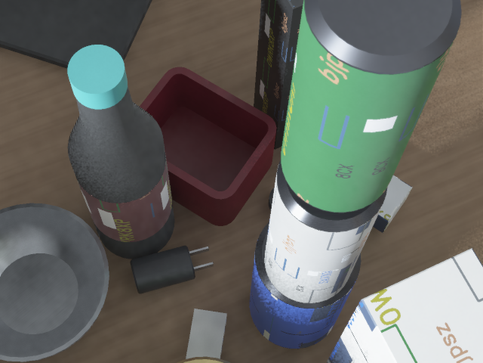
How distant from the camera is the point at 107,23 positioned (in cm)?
72.8

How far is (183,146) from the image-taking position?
69.3 cm

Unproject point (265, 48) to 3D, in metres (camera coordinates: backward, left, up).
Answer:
(-0.602, -0.017, 0.093)

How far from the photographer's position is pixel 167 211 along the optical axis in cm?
61.7

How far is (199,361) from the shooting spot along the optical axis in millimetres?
521

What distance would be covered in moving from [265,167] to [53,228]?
0.548ft

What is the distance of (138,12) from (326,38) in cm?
47.4

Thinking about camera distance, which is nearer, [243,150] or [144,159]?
[144,159]

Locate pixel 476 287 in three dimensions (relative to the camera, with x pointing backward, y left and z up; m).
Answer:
(-0.432, -0.117, -0.053)

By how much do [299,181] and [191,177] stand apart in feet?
0.812

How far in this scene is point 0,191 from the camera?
678 millimetres

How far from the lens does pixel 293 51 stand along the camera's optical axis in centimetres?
56.3

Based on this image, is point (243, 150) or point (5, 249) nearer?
point (5, 249)

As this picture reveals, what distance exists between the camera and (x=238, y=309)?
25.38 inches

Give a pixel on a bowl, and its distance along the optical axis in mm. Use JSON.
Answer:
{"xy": [47, 280], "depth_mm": 646}

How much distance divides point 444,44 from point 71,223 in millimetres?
408

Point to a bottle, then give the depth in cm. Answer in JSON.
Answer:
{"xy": [118, 157], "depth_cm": 51.2}

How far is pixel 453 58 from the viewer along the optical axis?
2.408 feet

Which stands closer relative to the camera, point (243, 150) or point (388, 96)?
point (388, 96)
